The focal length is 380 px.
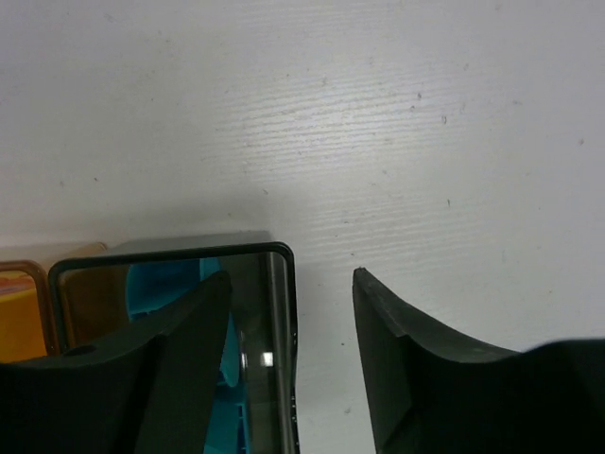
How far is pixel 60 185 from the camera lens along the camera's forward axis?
0.174 m

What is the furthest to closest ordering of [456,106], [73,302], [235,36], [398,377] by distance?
[456,106], [235,36], [73,302], [398,377]

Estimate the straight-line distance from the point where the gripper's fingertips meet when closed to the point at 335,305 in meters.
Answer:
0.062

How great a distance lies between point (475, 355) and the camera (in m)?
0.066

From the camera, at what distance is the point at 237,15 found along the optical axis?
17.6cm

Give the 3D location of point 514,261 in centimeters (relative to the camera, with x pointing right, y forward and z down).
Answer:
(12.2, 21.5, 1.8)

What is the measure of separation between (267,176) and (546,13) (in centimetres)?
17.4

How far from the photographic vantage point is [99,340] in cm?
8.3

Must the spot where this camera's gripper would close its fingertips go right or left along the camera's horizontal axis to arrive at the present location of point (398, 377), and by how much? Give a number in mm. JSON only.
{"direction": "right", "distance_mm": 25}

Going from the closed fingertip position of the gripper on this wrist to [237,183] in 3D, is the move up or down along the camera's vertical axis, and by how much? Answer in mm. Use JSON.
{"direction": "up", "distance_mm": 42}

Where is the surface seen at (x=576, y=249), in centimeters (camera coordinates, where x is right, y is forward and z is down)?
(16.2, 22.0, 1.2)

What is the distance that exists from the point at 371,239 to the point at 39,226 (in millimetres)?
164

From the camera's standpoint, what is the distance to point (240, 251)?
0.179m

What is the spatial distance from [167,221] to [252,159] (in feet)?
0.171

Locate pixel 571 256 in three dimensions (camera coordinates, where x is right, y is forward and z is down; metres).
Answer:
(0.159, 0.220, 0.016)

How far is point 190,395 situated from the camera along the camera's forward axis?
0.100m

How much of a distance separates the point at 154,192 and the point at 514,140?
0.635ft

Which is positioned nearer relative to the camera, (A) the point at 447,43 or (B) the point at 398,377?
(B) the point at 398,377

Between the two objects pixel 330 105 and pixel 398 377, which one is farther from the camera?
pixel 330 105

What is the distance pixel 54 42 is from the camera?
6.54 inches

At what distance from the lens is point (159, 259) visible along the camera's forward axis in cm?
15.5

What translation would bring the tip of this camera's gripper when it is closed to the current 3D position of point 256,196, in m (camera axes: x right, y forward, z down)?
(-0.019, 0.039, -0.036)

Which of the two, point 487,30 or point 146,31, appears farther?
point 487,30

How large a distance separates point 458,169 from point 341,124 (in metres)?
0.069

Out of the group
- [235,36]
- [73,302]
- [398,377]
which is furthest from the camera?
[235,36]

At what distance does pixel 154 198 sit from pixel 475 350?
158mm

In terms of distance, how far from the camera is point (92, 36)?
16.8 cm
